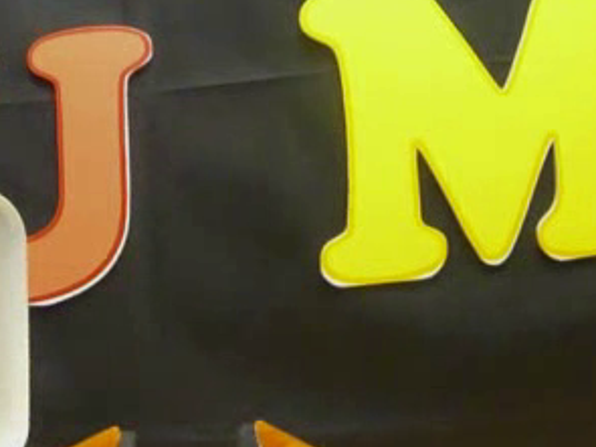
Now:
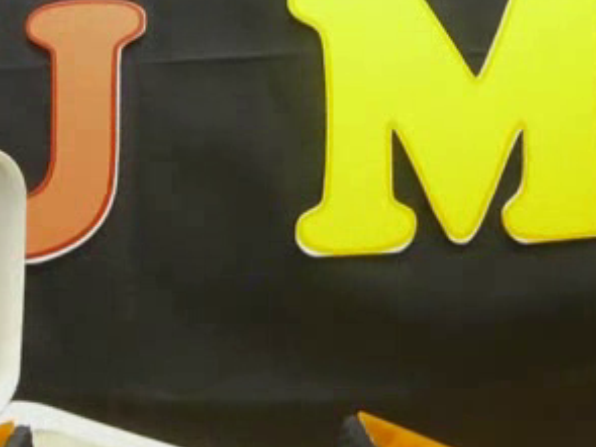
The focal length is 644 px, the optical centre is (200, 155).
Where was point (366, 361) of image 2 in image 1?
[401, 391]
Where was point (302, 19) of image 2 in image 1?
[315, 37]
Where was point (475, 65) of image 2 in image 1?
[500, 76]
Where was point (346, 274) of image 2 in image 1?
[375, 302]
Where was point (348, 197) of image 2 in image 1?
[374, 221]
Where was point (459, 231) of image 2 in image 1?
[492, 252]
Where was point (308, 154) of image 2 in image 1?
[329, 179]
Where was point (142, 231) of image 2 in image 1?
[159, 267]
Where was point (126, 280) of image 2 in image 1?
[144, 319]
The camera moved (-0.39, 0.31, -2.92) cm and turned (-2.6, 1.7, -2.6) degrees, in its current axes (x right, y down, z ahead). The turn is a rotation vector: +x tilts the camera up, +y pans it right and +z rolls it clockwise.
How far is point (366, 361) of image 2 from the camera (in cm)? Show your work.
Match in image 1: (401, 391)
Lens distortion: too large to triangulate
Depth ~ 56.0 cm
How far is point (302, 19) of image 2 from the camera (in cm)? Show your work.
Match in image 1: (315, 37)
Lens distortion: too large to triangulate
Depth ~ 57.7 cm
